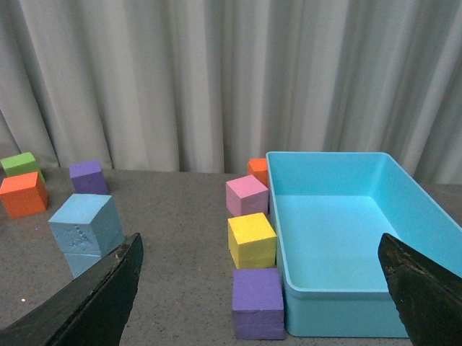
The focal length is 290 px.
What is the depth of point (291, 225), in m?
0.520
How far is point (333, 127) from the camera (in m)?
0.653
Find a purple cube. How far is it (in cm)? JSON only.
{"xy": [257, 291], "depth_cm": 33.4}
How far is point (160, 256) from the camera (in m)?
0.459
